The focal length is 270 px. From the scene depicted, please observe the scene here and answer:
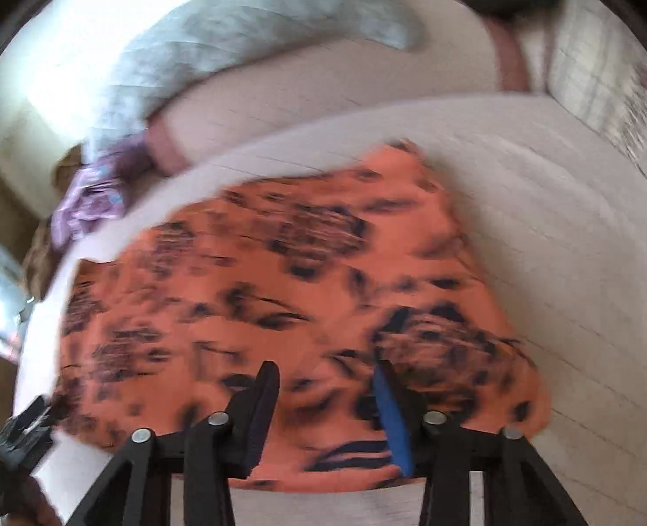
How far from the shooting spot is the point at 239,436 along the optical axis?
0.214ft

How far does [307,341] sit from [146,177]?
0.568 m

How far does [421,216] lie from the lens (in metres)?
0.177

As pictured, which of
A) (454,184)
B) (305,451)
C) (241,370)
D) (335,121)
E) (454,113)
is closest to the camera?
(305,451)

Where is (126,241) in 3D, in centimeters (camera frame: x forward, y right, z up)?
(34.2, -31.3, 4.5)

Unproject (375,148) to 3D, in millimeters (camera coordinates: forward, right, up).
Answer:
(287, 59, 135)

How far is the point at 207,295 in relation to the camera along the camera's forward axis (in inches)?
6.78

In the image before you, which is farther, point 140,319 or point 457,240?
point 140,319

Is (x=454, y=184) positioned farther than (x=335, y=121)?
No

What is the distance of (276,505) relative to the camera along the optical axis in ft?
0.352

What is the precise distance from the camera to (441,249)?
15.6 cm

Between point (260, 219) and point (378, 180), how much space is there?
107 mm

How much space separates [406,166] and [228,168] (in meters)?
0.267

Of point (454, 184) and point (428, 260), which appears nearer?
point (428, 260)

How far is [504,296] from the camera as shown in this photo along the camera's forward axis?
0.150 metres

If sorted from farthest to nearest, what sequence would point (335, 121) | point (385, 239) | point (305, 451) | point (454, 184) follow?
point (335, 121) > point (454, 184) > point (385, 239) > point (305, 451)

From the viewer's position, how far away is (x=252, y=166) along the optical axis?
1.131 feet

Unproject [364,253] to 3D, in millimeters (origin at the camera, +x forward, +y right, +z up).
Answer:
(174, 26, 6)

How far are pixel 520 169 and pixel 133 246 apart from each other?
452 millimetres

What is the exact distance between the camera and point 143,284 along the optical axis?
23.1 cm

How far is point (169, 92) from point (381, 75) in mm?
349

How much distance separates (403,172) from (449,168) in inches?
2.61

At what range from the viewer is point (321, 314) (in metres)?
0.155
